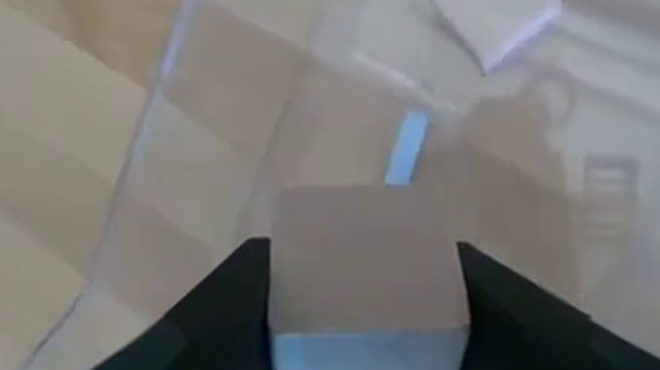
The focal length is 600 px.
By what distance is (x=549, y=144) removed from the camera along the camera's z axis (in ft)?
0.662

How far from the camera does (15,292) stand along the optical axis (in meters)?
0.268

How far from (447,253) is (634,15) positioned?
14.3cm

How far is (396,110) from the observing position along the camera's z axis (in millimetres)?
215

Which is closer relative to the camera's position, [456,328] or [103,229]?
[456,328]

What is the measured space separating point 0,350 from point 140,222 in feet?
0.331

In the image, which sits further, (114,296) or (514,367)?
(114,296)

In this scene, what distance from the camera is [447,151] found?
0.211 m

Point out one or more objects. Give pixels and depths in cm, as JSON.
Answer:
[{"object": "pale tan wooden cube", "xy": [369, 270], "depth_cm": 8.8}]

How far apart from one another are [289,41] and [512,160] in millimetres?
92

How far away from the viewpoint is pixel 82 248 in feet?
0.841

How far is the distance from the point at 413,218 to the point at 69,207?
206mm

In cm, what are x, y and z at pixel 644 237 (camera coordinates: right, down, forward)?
(10.0, 1.6, 19.6)

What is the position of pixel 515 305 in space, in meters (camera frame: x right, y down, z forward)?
(0.024, 0.016, 0.079)

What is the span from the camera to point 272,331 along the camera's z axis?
0.083 metres

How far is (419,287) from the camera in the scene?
3.42 inches

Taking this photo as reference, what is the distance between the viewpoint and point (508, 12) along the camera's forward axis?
0.202 metres

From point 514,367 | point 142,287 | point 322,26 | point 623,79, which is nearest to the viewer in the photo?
point 514,367
